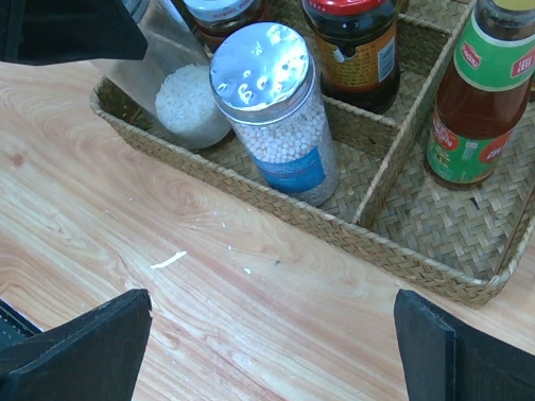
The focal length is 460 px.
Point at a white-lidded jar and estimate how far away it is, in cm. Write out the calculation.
Location: (263, 75)
Edges: (236, 131), (323, 102)
Size in the image = √((323 − 236)² + (131 − 102)²) = 92 px
Real size ≈ 5.3 cm
Distance from the camera = focal length × real size / size in the image = 460 × 5.3 / 92 = 26.5 cm
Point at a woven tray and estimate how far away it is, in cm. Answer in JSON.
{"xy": [444, 237], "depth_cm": 34.9}
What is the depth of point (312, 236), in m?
0.37
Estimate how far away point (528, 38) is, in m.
0.21
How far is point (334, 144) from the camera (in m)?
0.39
